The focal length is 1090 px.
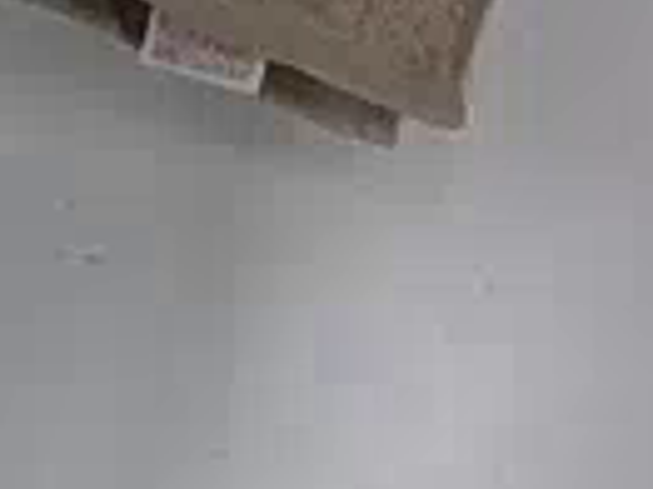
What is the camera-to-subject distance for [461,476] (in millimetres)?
320

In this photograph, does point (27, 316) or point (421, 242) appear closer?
point (27, 316)

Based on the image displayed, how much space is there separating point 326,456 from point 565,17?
0.14 metres

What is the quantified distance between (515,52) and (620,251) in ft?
0.24

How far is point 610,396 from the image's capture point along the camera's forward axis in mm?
337

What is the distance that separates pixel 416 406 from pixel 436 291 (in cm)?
3.4

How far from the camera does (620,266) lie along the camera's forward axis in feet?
1.08

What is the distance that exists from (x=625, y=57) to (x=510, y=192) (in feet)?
0.18

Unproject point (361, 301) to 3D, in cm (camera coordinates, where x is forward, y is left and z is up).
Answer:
(29.6, -1.0, -1.6)

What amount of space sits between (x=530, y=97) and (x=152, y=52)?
11.2 centimetres

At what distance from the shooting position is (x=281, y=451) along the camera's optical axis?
294 mm

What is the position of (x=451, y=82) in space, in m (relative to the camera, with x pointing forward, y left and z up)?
(0.276, -0.032, 0.041)

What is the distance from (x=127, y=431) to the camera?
10.91 inches

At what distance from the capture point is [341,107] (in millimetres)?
273

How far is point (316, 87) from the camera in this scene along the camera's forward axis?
270 mm

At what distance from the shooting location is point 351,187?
0.947 feet

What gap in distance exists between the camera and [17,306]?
26.2 centimetres

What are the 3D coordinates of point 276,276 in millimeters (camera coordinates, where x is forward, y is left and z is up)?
(285, 12, -8)

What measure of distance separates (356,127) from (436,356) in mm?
74
